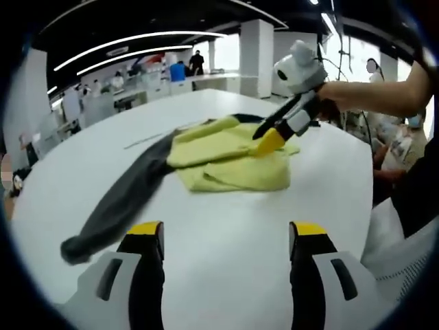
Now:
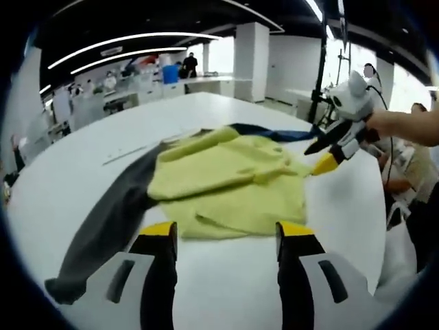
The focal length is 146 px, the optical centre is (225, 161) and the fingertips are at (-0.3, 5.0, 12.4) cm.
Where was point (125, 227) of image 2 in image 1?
[147, 186]
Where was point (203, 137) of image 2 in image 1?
[210, 124]
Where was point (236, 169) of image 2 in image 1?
[236, 146]
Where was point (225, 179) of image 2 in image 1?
[227, 152]
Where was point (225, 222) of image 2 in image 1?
[226, 180]
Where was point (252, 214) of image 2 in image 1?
[247, 176]
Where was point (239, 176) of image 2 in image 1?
[238, 150]
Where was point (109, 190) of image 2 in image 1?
[134, 163]
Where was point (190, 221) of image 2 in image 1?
[199, 179]
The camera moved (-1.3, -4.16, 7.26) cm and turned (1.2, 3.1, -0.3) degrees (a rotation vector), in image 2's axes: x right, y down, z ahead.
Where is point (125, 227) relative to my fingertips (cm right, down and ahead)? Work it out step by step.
In image 1: (147, 186)
Lens distortion: too large to triangulate
Depth by eye ≈ 14.7 cm
Right of the camera ≈ -13.4 cm
Down from the camera ≈ 8.9 cm
From the fingertips = (right, down, depth) - fingertips = (-13.4, 8.9, 14.7) - (-0.3, 5.0, 12.4) = (-13.1, 3.9, 2.3) cm
Would closing now pinch that exact spot? no
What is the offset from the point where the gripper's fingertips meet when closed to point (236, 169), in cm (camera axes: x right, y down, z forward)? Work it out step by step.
In image 1: (236, 146)
Lens distortion: small
Corrected for the turn = (236, 146) rotated by (-1.2, -3.1, 0.3) degrees = (228, 149)
Parallax in y = 149 - 169 = -20 px
Pixels from centre = 149 - 161 = -12 px
Depth = (focal length × move down - pixels from centre × move ahead) / parallax = (146 × (-4.16) - (-12) × 7.26) / (-20) = (-607.36 - (-87.12)) / (-20) = -520.24 / (-20) = 26.0 cm
Right of the camera = (x - centre x) × depth / focal length = (236 - 225) × 26.0 / 146 = 2.0 cm
Down from the camera = (y - centre y) × depth / focal length = (169 - 161) × 26.0 / 146 = 1.4 cm
From the fingertips = (right, down, depth) - fingertips = (2.0, 1.4, 26.0) - (-0.3, 5.0, 12.4) = (2.3, -3.6, 13.6) cm
Would closing now pinch that exact spot? no
